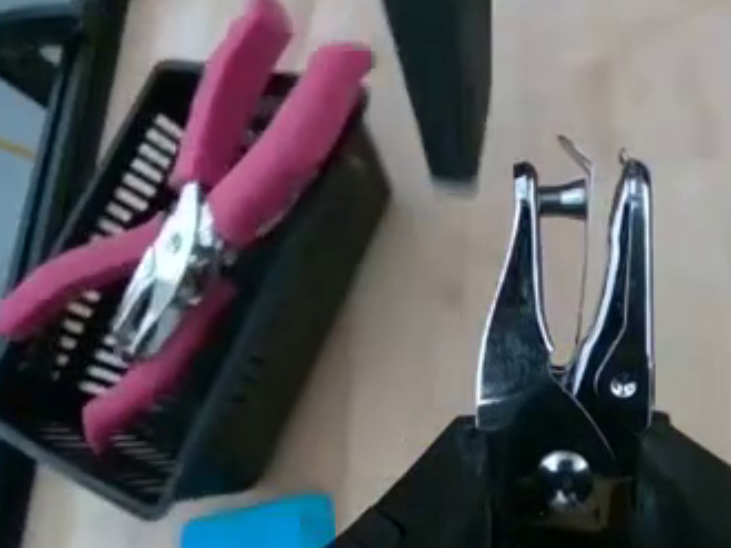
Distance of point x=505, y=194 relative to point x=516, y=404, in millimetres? 182
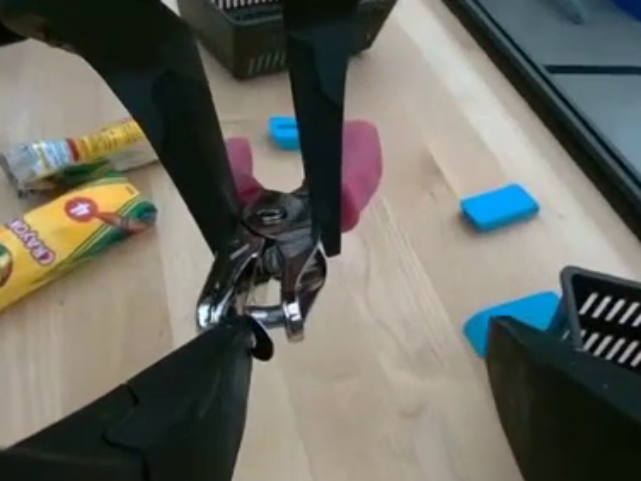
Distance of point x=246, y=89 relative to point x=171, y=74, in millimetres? 278
